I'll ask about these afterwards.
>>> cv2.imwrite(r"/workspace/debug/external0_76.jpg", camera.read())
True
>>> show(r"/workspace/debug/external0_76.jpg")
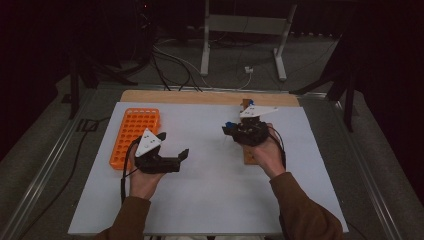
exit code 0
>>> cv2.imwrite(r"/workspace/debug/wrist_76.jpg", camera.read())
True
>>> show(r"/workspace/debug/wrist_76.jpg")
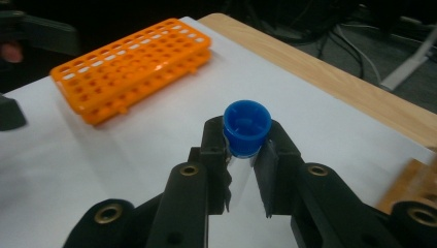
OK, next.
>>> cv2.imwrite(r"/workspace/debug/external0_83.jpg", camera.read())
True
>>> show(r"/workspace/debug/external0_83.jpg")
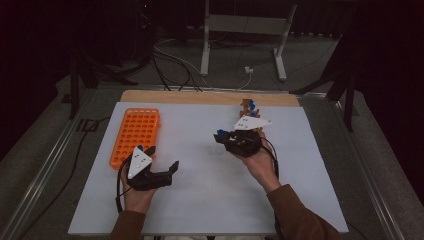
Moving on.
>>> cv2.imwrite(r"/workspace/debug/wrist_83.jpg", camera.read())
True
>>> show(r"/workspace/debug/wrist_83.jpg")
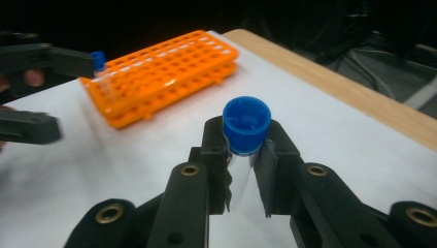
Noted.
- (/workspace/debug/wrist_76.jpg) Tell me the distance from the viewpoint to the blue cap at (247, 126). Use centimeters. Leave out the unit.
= 8.0
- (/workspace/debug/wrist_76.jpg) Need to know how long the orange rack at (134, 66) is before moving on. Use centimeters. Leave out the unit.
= 23.9
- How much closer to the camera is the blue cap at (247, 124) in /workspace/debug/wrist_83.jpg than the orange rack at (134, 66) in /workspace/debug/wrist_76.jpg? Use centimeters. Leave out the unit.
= 26.4
